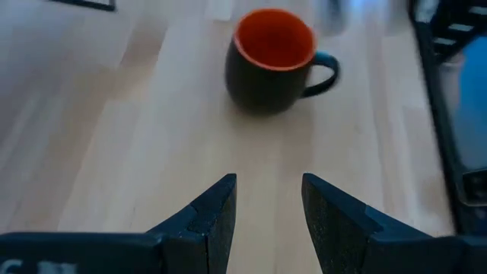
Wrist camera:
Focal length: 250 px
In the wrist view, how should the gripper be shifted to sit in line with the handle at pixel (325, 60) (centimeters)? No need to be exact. 8 centimetres right, 4 centimetres up
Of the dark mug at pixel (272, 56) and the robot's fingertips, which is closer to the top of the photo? the dark mug at pixel (272, 56)
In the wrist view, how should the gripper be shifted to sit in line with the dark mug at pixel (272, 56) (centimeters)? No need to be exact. 2 centimetres right, 5 centimetres up
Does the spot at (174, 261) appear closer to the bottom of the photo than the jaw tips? yes
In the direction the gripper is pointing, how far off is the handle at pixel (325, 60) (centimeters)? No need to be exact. 20 centimetres
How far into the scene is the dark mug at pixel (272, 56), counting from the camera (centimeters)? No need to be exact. 31 centimetres
